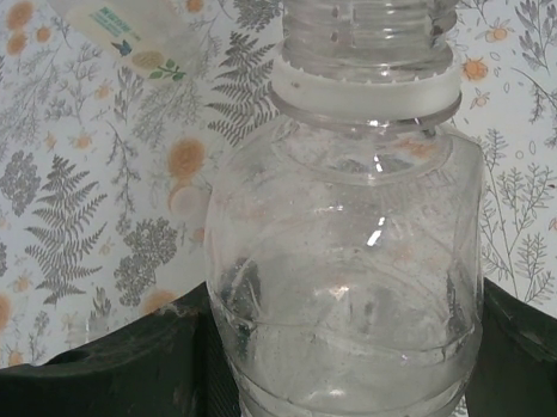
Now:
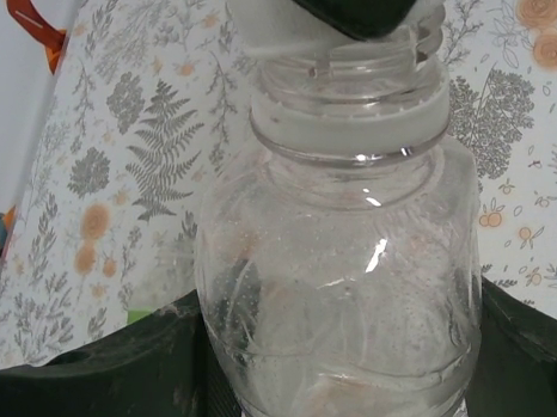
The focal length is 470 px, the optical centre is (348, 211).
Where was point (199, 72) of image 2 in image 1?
[96, 143]
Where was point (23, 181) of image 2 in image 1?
out of view
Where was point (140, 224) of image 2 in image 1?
[46, 308]
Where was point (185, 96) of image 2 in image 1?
[84, 168]
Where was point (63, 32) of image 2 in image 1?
out of view
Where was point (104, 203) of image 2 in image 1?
[4, 292]
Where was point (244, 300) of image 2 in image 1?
moved
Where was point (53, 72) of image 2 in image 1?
out of view
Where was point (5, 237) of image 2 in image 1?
out of view
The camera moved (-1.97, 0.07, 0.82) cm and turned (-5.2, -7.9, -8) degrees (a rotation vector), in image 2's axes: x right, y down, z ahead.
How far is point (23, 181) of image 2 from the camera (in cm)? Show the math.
Match in image 1: out of view, so can't triangulate
Depth ≈ 58.1 cm
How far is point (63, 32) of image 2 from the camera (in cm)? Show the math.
Match in image 1: out of view, so can't triangulate
Depth ≈ 62.1 cm
